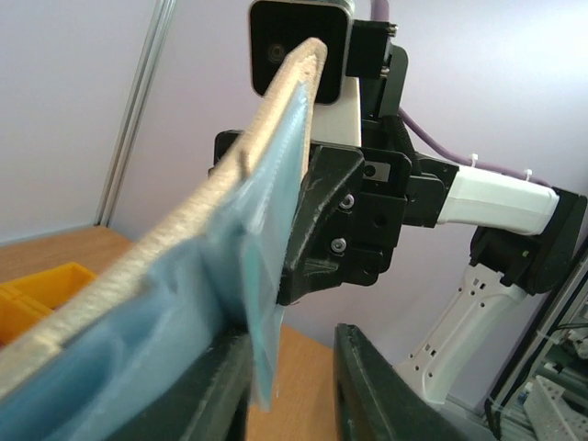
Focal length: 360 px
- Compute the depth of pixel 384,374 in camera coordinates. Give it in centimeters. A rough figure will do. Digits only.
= 7
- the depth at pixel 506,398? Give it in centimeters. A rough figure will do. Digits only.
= 74
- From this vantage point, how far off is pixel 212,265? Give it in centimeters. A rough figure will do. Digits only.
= 6
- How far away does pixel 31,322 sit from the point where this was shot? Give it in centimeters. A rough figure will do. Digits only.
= 44
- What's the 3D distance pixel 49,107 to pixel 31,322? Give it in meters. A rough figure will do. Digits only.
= 0.43
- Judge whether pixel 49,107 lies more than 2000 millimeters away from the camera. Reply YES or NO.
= NO.
